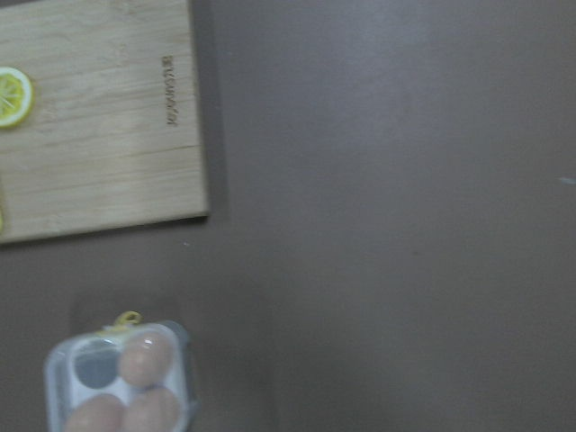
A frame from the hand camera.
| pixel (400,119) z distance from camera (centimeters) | 38.9 |
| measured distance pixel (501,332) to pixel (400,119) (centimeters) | 21.1 |
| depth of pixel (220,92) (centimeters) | 40.2 |
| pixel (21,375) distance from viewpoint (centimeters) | 38.4 |
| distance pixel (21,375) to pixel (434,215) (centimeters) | 40.9 |
